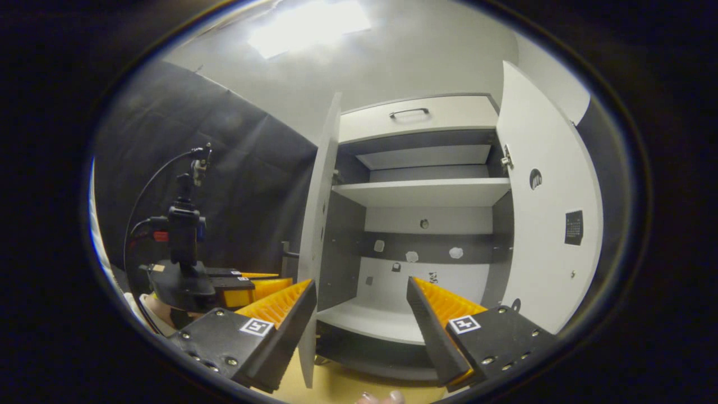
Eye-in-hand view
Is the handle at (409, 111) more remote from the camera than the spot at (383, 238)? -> No.
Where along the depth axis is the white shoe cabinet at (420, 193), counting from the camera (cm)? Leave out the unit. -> 42.9
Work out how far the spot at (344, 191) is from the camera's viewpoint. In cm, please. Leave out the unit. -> 49.9
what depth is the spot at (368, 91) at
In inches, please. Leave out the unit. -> 28.7
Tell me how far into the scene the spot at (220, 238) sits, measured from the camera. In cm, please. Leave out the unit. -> 56.1
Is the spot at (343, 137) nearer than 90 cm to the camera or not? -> Yes.
